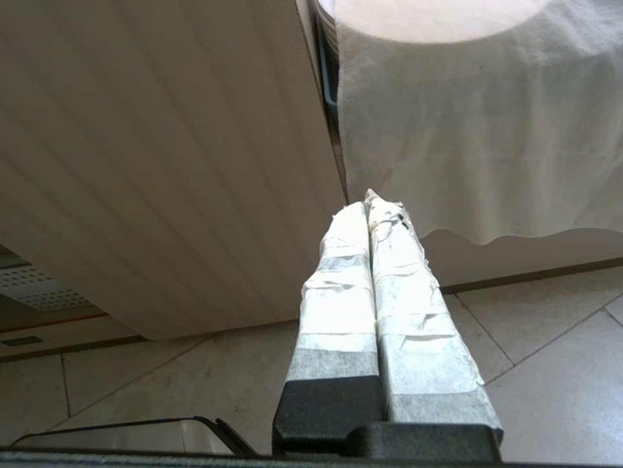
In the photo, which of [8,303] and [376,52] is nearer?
[376,52]

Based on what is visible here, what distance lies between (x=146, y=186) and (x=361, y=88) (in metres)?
0.239

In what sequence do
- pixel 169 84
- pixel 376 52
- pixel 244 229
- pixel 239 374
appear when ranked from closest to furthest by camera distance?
1. pixel 169 84
2. pixel 376 52
3. pixel 244 229
4. pixel 239 374

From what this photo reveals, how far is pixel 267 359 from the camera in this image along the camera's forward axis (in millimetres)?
737

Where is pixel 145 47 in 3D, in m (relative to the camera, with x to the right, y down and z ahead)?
(-0.122, -0.138, 0.312)

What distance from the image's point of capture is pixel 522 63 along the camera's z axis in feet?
1.171

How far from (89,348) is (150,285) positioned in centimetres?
34.7

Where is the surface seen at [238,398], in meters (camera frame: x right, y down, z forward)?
(-0.124, 0.281, 0.711)

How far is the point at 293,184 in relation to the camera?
0.441m

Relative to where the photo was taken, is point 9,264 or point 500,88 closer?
point 500,88

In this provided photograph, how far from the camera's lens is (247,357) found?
75.0 centimetres

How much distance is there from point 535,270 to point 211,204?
20.75 inches

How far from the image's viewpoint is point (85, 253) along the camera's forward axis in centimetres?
52.7

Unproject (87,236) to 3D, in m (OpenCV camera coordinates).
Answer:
(-0.263, 0.004, 0.500)

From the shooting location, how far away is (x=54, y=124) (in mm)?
367

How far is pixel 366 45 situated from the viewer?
371mm

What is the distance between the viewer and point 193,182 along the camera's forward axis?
0.433m

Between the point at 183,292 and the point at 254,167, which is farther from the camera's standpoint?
the point at 183,292

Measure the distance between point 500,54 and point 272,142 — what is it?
219 mm

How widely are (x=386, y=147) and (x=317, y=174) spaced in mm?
76

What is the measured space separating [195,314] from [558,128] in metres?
0.576

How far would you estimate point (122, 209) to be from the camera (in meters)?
0.464

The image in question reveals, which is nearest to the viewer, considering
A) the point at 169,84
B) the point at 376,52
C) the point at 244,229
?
the point at 169,84
